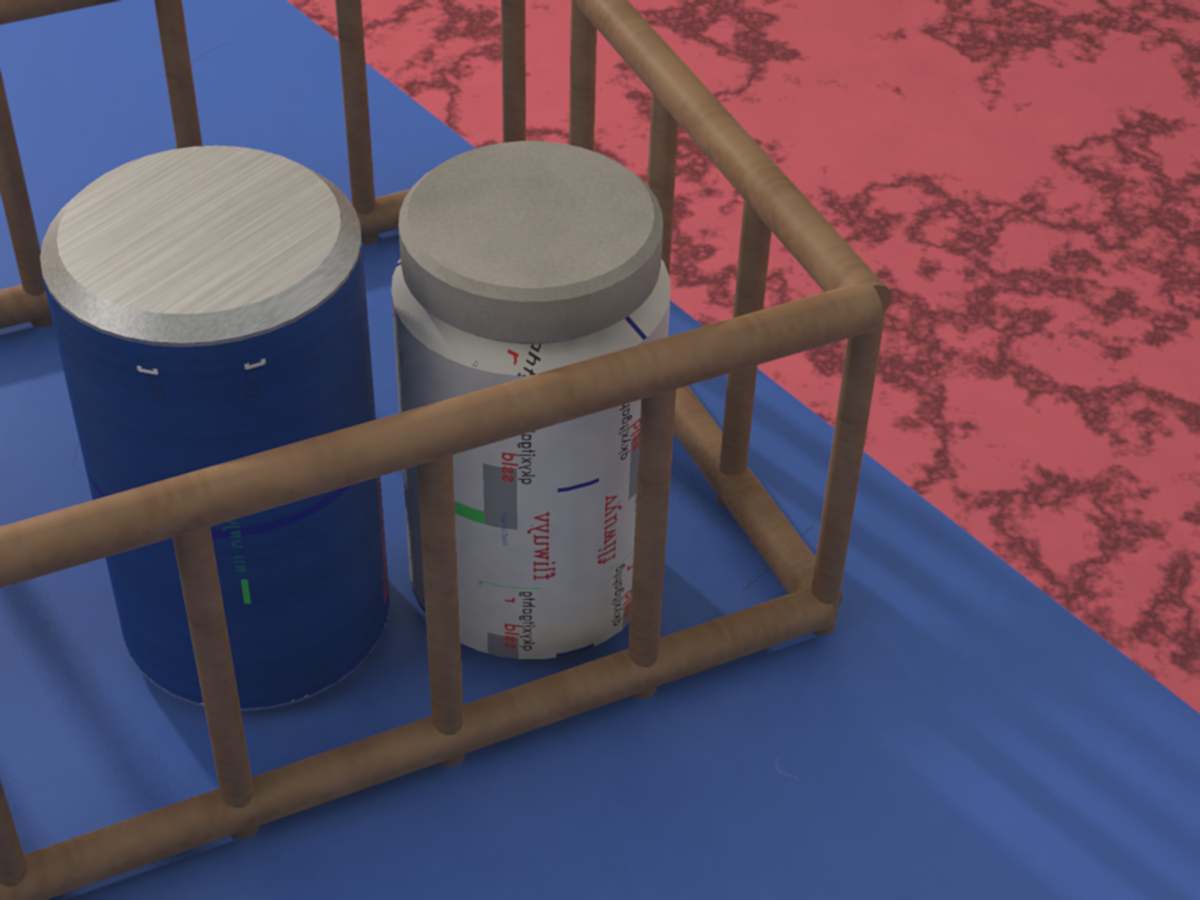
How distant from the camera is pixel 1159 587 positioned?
1.567 metres

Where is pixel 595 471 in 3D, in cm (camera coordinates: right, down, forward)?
(-0.1, 0.5, 42.8)

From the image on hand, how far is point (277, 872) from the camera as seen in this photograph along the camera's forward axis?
1.400 ft

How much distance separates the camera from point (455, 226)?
40.7 cm

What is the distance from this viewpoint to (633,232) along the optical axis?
0.407m

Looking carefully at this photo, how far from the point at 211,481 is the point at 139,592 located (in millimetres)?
85

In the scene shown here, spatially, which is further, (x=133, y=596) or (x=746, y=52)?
(x=746, y=52)

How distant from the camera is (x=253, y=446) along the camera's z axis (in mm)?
398

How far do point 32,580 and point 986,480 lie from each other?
125.9 centimetres

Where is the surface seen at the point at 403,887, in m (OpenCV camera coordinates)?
(-0.044, 0.097, 0.425)

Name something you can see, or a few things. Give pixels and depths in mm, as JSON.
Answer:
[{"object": "jar", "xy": [513, 309], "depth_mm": 394}]

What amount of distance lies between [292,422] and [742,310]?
0.123 m

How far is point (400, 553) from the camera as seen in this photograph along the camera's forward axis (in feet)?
1.636

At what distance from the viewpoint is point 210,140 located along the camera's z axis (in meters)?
0.633

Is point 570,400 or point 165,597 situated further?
point 165,597

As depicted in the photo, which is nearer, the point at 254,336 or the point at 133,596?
the point at 254,336

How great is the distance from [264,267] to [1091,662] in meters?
0.228

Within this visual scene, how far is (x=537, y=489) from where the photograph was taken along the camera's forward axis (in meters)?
0.426
